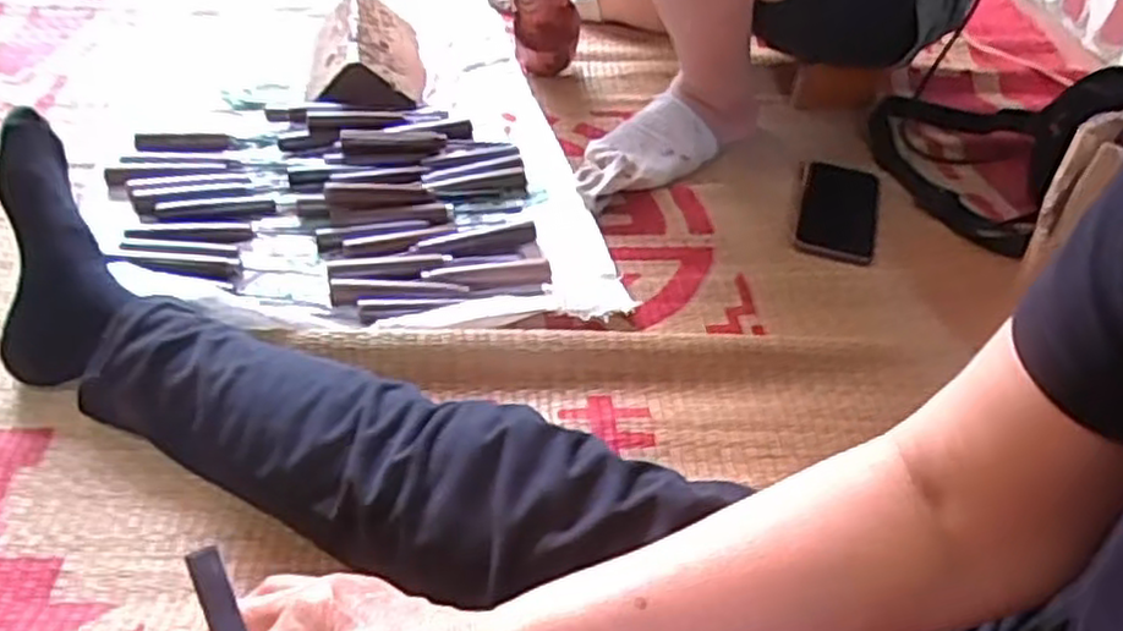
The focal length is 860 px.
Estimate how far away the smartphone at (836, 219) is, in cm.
89.1
